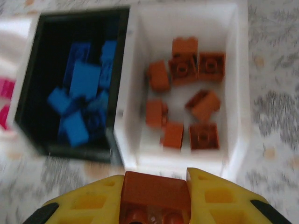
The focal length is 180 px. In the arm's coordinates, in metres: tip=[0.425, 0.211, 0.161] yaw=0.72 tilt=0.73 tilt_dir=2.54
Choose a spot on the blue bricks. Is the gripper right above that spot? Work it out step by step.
Blue bricks: at (82, 79)
Spot straight below the gripper: (153, 181)
Error right in the picture ≈ -0.106 m
Error up in the picture ≈ 0.109 m
Picture right, in the arm's axes = (cos(yaw), sin(yaw)) = (cos(0.72), sin(0.72)) = (0.752, 0.659)
Picture up, in the arm's axes = (-sin(yaw), cos(yaw)) = (-0.659, 0.752)
Move = error right * picture right + error up * picture up = -0.106 * (0.752, 0.659) + 0.109 * (-0.659, 0.752) = (-0.152, 0.012) m
Target = tip + move = (0.425, 0.211) + (-0.152, 0.012) = (0.273, 0.223) m
Length of the move = sqrt((-0.152)^2 + 0.012^2) = 0.152 m
Lined up (within 0.02 m)? 0.152 >= 0.02, so no
